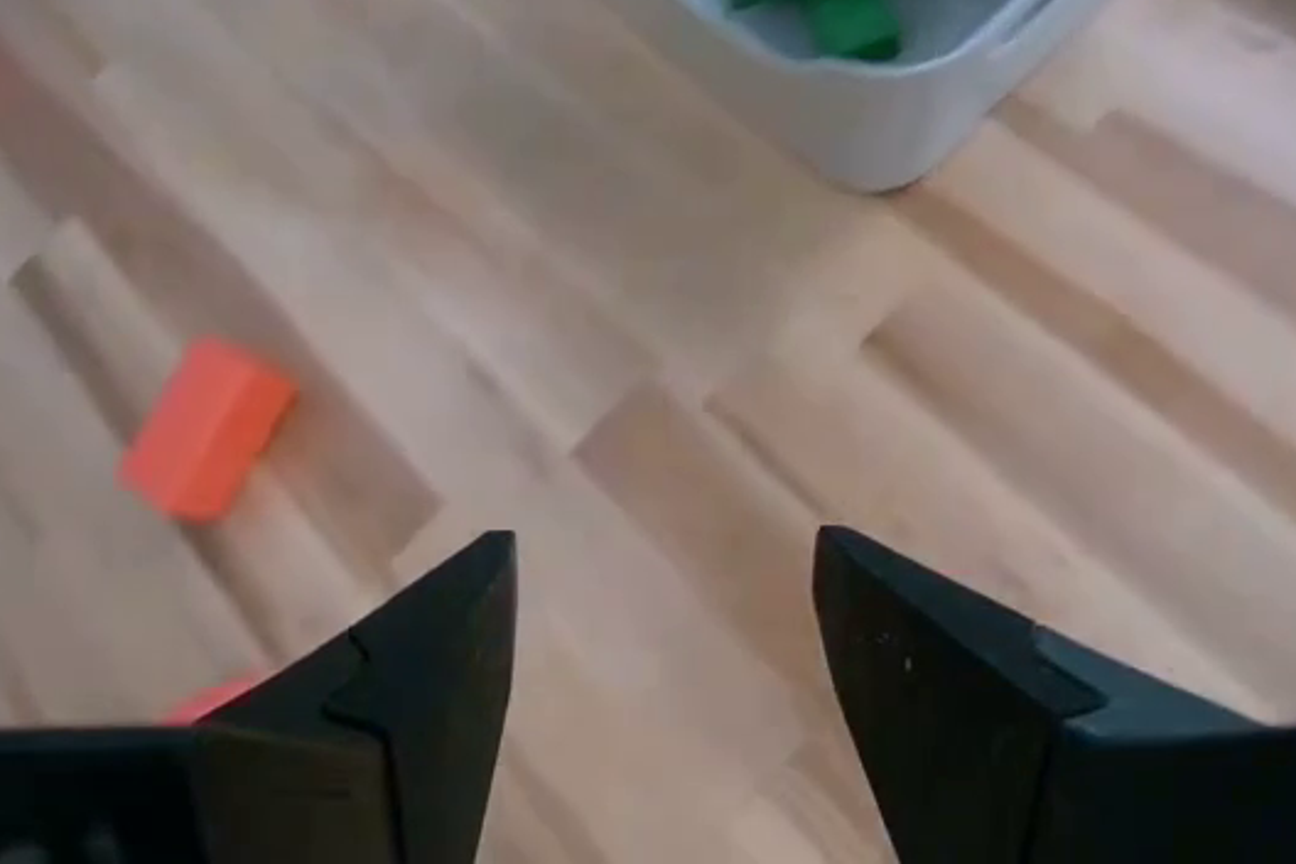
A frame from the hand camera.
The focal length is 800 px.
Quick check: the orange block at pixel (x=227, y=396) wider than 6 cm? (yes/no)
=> No.
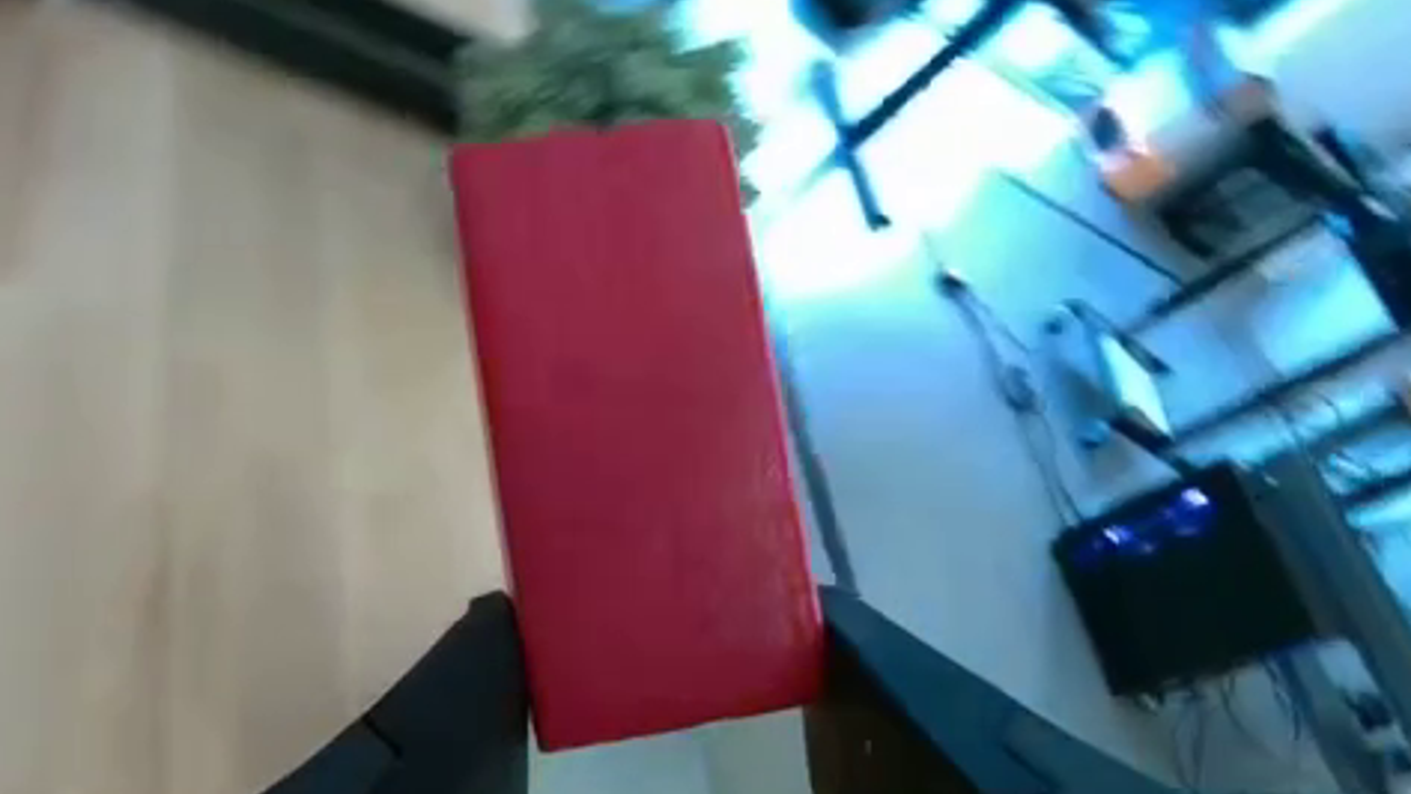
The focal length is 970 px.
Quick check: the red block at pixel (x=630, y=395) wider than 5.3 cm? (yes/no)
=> No.
